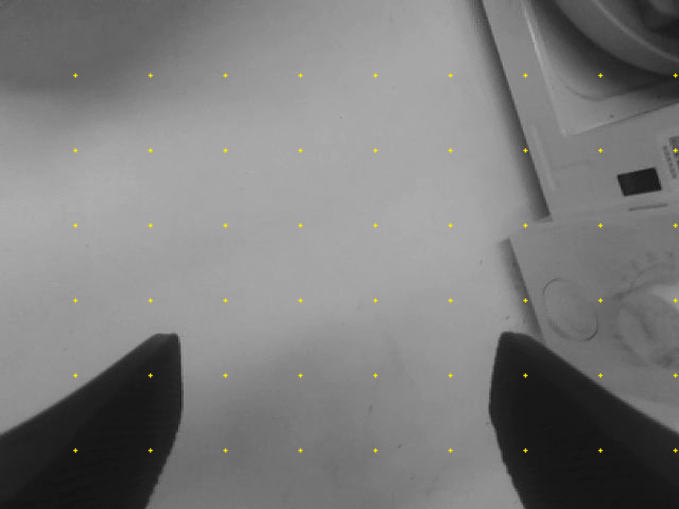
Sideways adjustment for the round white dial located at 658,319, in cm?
13.4 centimetres to the right.
